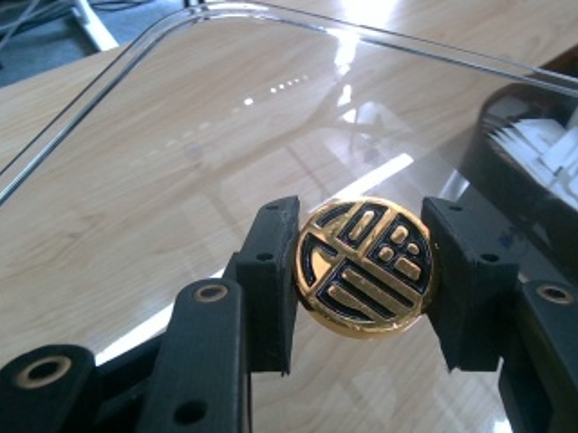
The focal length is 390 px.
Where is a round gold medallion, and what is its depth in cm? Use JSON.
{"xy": [363, 266], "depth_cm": 9.2}
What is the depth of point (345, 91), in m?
0.336
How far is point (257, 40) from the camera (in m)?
0.384
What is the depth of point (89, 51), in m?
1.473
